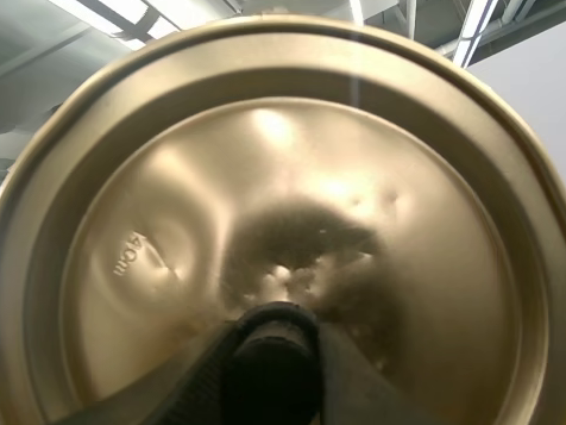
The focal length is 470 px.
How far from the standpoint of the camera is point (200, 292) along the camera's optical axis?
13.6cm

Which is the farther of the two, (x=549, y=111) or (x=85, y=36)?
(x=85, y=36)

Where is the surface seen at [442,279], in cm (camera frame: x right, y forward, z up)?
(4.6, 13.1, -1.9)

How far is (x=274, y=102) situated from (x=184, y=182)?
3.4 cm

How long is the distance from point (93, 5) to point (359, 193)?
2047 millimetres

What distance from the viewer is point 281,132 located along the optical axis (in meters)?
0.135

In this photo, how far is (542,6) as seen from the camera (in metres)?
4.221

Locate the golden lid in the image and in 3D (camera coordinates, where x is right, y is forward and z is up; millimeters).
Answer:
(331, 158), at (14, 134, 15)

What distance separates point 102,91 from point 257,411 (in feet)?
0.310

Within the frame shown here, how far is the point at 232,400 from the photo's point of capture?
0.113m

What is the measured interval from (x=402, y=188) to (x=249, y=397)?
0.229 feet

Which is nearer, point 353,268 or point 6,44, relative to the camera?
point 353,268

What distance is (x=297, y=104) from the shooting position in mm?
134

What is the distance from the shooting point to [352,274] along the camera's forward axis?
0.434 ft

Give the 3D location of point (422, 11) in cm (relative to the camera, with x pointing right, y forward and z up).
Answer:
(138.8, 452.7, 200.0)

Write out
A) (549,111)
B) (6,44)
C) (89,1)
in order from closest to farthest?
1. (549,111)
2. (89,1)
3. (6,44)

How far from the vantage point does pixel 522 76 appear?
16.84 inches

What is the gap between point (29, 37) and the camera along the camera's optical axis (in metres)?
3.028
